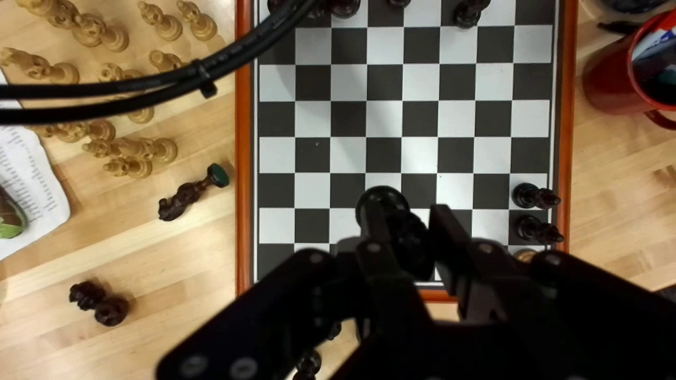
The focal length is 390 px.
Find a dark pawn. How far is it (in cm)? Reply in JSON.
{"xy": [87, 293], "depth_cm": 45.0}
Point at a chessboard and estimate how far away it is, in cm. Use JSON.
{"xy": [404, 102], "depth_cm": 42.5}
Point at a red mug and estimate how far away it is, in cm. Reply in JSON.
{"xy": [616, 95], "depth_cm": 39.1}
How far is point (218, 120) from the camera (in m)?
0.45
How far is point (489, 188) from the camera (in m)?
0.43
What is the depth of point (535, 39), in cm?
41.7
